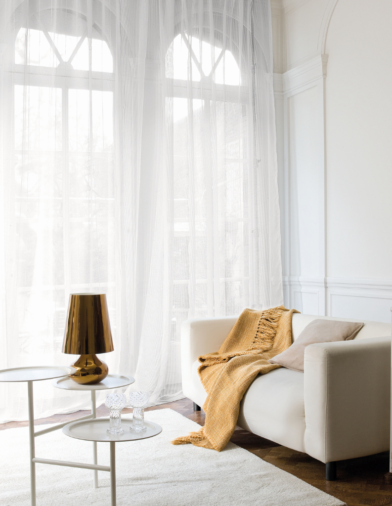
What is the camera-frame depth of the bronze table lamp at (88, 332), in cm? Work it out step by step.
Opposite edges: (88, 292), (88, 384)
Real size across the view ≈ 37.8 cm
Apparent size = 384 - 292 = 92 px
Focal length ≈ 520 px
Depth = focal length · real size / apparent size = 520 · 37.8 / 92 = 213.7 cm
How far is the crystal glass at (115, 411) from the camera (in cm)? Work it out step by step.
Opposite edges: (115, 393), (115, 434)
Real size across the view ≈ 15.2 cm
Apparent size = 434 - 393 = 41 px
Depth = focal length · real size / apparent size = 520 · 15.2 / 41 = 192.8 cm
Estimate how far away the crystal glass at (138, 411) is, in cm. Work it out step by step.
Opposite edges: (139, 391), (136, 432)
Real size across the view ≈ 15.4 cm
Apparent size = √((139 - 136)² + (432 - 391)²) = 41 px
Depth = focal length · real size / apparent size = 520 · 15.4 / 41 = 195.3 cm
